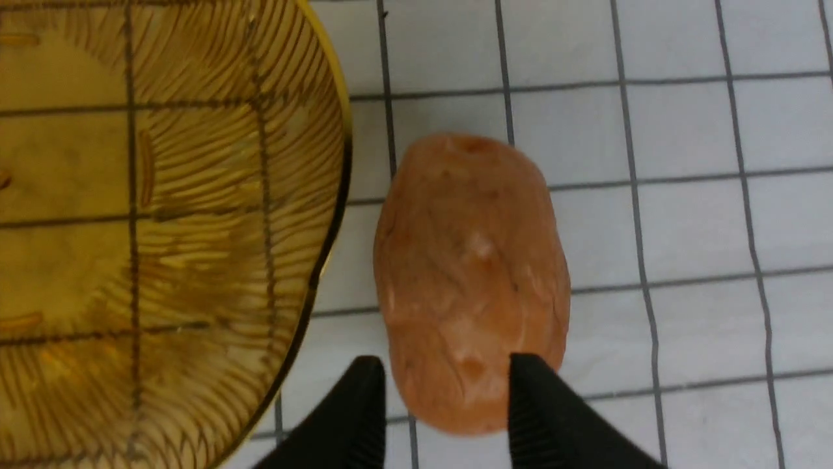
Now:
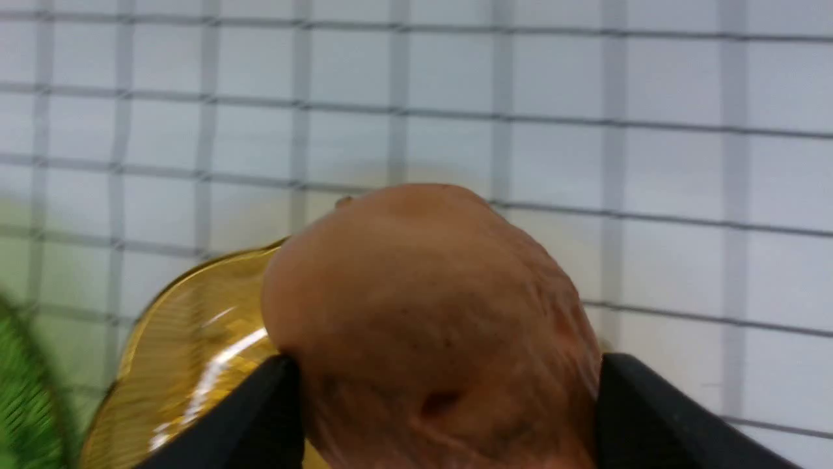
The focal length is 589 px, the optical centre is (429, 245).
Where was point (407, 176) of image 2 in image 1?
out of view
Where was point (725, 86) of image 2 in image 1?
out of view
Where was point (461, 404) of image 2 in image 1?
moved
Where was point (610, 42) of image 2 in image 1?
out of view
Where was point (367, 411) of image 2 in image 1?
moved
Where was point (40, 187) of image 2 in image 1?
out of view
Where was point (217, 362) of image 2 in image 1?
out of view
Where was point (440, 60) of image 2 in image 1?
out of view
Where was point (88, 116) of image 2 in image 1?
out of view
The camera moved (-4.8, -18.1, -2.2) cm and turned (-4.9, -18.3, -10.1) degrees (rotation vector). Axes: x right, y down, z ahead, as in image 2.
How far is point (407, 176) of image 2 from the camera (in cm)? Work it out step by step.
Same point in image 1: out of view, so can't triangulate
Depth ~ 26.7 cm
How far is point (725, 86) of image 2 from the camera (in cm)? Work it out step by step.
Same point in image 1: out of view, so can't triangulate
Depth ~ 24.4 cm
